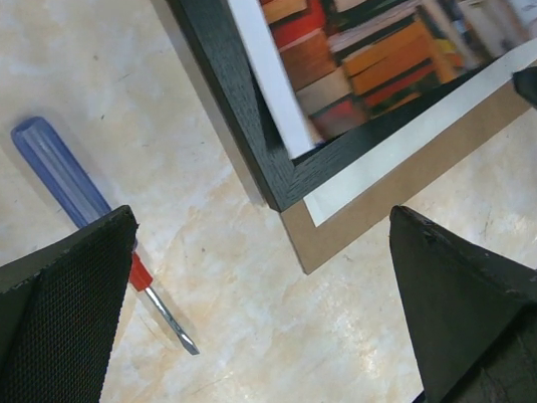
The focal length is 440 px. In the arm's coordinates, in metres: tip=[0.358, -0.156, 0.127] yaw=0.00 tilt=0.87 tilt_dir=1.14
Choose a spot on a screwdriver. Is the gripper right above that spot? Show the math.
Screwdriver: at (41, 147)
Spot straight below the gripper: (176, 178)
Offset right in the picture: about -0.068 m
Offset up in the picture: about 0.021 m
Picture right, in the arm's axes = (cos(yaw), sin(yaw)) = (cos(0.00), sin(0.00)) = (1.000, 0.000)
Picture up, in the arm's axes = (-sin(yaw), cos(yaw)) = (0.000, 1.000)
Move = offset right * picture right + offset up * picture up = -0.068 * (1.000, 0.000) + 0.021 * (0.000, 1.000) = (-0.068, 0.021) m
New position = tip + move = (0.358, -0.156) + (-0.068, 0.021) = (0.290, -0.135) m
Distance to move = sqrt((-0.068)^2 + 0.021^2) = 0.071 m
Lined up (within 0.02 m)? 0.071 >= 0.02, so no
